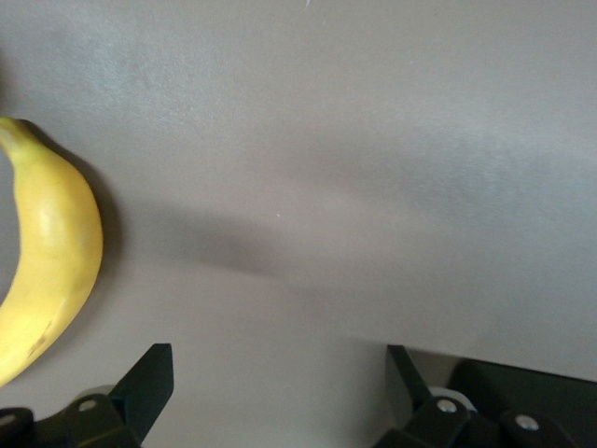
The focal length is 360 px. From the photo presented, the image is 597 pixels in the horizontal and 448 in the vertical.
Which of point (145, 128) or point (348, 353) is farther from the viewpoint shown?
point (348, 353)

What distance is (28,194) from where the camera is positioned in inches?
7.61

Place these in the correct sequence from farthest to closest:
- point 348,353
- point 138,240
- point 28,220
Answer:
1. point 348,353
2. point 138,240
3. point 28,220

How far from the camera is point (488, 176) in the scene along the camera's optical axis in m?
0.228

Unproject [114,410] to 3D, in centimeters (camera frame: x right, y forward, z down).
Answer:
(-5.4, 10.3, 5.2)

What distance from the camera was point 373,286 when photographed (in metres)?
0.248

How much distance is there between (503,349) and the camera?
0.266m

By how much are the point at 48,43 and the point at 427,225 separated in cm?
24.8

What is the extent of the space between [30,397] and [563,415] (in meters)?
0.364

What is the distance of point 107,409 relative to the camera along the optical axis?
10.3cm

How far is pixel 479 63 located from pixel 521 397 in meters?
0.210

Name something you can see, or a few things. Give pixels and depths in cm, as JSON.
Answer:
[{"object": "banana", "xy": [49, 271], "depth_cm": 19.8}]

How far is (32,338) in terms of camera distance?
0.682ft

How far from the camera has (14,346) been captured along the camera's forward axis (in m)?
0.208

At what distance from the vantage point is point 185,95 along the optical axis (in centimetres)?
20.9

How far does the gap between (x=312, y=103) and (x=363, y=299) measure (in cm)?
13.3

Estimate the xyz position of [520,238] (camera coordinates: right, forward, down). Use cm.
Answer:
(14.7, 24.1, 0.7)

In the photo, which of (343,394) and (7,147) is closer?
(7,147)
